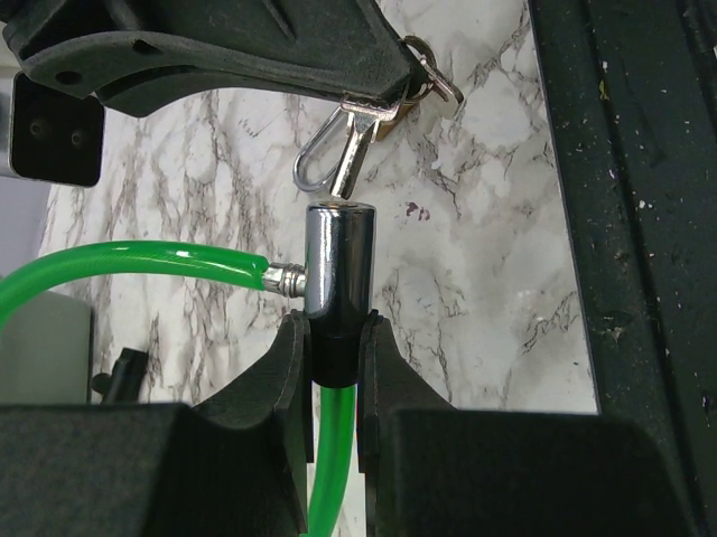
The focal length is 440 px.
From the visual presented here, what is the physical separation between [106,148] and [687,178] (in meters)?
0.645

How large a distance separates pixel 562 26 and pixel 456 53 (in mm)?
69

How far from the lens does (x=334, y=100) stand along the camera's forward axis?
0.135 meters

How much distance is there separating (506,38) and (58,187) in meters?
0.665

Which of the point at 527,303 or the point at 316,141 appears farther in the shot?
the point at 316,141

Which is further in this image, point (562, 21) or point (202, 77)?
point (562, 21)

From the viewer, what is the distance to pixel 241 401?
0.256ft

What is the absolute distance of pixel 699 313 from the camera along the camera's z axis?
0.656 feet

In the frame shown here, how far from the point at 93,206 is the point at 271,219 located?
34.4 cm

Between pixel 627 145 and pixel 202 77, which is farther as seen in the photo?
pixel 627 145

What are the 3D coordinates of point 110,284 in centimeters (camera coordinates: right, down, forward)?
(-28.9, 1.2, 50.0)

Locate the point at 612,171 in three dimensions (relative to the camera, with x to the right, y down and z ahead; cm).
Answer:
(13.6, -5.6, 23.7)

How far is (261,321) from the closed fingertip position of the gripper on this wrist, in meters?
0.216

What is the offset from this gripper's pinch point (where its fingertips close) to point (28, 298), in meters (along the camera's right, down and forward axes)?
(-0.126, -0.009, 0.024)

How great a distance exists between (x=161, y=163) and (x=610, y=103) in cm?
44.8

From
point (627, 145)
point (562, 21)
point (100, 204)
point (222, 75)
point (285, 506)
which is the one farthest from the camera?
point (100, 204)

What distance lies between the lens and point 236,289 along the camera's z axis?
0.376m

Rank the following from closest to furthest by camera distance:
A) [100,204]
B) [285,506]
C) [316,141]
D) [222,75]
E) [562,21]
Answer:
[285,506]
[222,75]
[562,21]
[316,141]
[100,204]

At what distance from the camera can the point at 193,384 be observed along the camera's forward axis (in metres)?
0.380

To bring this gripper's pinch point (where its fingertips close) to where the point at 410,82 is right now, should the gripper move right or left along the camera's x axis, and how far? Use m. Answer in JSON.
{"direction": "right", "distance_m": 0.021}

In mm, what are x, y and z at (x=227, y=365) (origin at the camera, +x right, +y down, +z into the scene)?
(-111, 75, 361)

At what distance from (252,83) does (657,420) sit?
0.746 feet

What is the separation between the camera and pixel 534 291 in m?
0.241

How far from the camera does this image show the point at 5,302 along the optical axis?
17.3 cm

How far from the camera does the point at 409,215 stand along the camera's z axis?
297 mm

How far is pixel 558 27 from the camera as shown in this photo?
0.272 m

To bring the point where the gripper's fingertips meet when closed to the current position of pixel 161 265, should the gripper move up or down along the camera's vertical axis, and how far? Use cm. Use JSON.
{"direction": "up", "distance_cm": 2.2}
